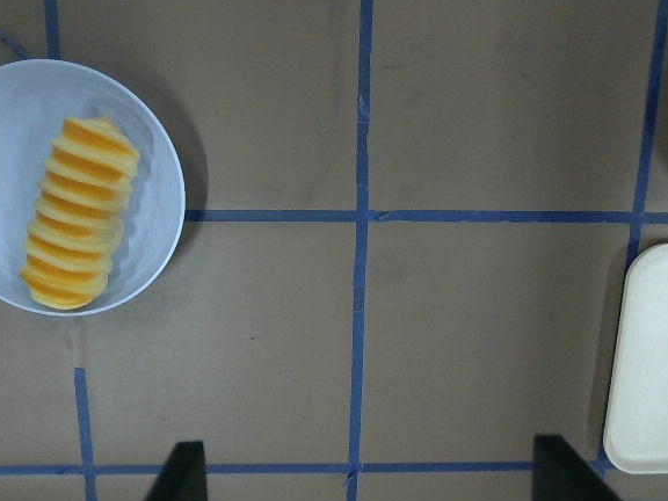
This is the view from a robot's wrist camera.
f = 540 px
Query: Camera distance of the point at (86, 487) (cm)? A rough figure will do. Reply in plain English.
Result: Somewhere near 50 centimeters.
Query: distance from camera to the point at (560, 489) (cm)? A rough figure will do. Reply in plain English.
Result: It's roughly 13 centimeters from the lens.
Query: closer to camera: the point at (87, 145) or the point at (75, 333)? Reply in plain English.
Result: Going with the point at (87, 145).
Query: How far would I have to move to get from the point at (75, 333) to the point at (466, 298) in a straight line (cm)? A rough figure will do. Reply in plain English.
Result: Best guess: 34 centimeters.
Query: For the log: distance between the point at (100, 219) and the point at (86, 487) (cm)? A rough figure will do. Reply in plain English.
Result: My estimate is 27 centimeters.
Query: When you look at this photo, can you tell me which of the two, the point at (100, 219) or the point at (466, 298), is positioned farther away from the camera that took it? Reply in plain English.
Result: My answer is the point at (466, 298).
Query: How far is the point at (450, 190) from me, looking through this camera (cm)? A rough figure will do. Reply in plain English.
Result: 46 centimeters.
